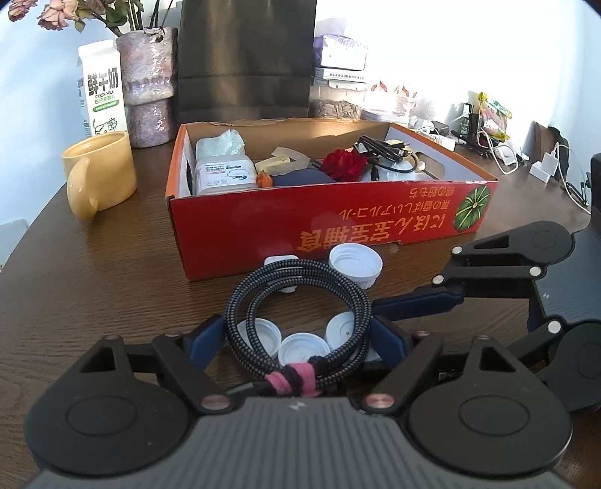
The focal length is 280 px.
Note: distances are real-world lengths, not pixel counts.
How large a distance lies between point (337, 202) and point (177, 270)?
5.31 inches

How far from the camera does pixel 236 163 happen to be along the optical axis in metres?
0.275

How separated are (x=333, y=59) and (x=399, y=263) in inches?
16.54

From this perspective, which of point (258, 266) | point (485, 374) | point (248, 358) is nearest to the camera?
point (485, 374)

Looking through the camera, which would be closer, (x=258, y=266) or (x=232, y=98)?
(x=258, y=266)

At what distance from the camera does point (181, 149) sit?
24.9 cm

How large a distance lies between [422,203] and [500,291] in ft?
0.369

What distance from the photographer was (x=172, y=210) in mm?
158

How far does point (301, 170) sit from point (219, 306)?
0.151 m

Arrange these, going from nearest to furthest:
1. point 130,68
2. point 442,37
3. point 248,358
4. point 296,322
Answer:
point 248,358 → point 296,322 → point 130,68 → point 442,37

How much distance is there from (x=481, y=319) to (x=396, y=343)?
133mm

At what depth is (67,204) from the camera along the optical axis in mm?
287

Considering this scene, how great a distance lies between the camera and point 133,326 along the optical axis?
0.163m

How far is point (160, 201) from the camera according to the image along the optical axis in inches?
11.65

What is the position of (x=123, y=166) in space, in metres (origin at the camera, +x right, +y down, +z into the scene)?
(-0.209, -0.101, 0.275)

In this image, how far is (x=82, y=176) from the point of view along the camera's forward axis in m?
0.216

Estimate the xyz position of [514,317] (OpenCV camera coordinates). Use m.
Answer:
(0.188, 0.058, 0.187)

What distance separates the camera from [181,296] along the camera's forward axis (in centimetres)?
18.9

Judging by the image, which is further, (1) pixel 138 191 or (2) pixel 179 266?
(1) pixel 138 191

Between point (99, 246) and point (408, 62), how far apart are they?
781mm

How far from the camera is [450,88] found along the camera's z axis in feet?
2.145

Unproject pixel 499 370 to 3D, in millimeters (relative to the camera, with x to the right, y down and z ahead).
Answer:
(68, 40, 70)

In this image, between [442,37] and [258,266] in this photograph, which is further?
[442,37]
